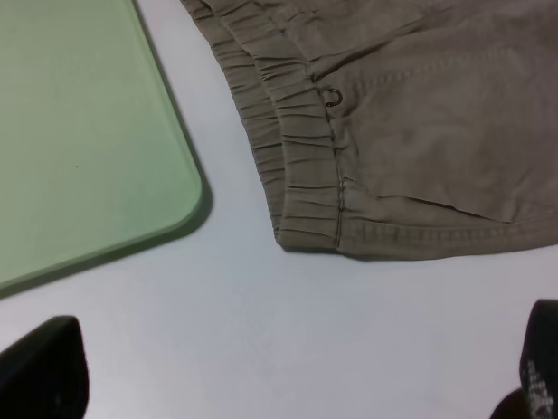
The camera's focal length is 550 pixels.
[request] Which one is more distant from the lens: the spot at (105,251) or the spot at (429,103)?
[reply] the spot at (429,103)
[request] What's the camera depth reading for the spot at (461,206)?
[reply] 396 millimetres
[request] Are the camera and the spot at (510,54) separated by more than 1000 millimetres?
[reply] no
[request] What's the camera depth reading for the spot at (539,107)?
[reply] 423 millimetres
